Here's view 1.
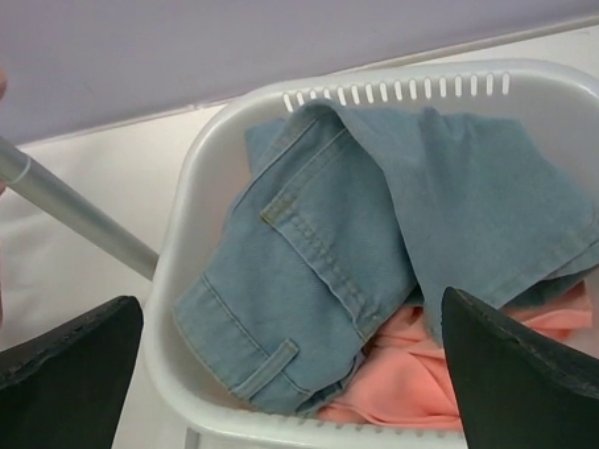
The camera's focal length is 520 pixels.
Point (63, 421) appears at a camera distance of 10.2 centimeters.
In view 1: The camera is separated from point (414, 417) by 35.7 centimeters.
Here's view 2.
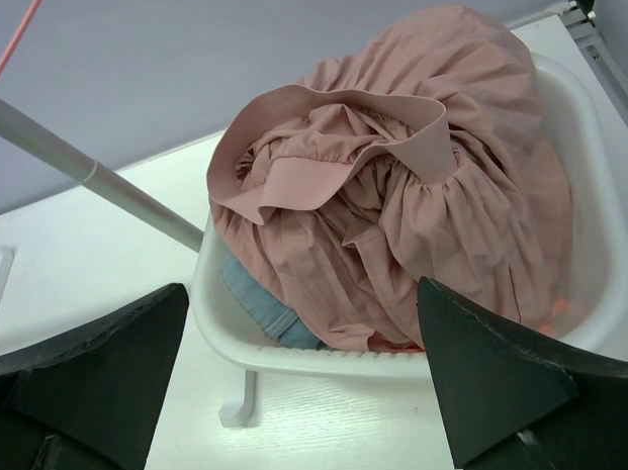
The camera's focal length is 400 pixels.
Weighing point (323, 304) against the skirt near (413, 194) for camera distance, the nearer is the skirt near (413, 194).
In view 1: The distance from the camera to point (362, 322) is 35.9 centimeters.
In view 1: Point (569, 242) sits 35.0 centimeters from the camera.
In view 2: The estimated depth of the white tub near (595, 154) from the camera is 29.3 centimeters.
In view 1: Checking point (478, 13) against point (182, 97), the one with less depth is point (478, 13).
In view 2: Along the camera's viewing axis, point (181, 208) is 63.1 centimeters out.
